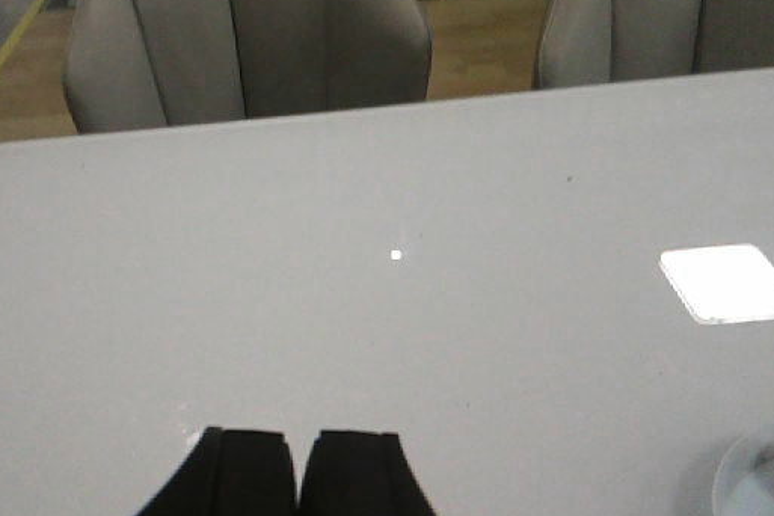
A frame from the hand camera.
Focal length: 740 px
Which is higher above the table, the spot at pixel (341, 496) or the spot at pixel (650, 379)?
The spot at pixel (341, 496).

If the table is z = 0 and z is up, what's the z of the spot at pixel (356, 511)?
308 mm.

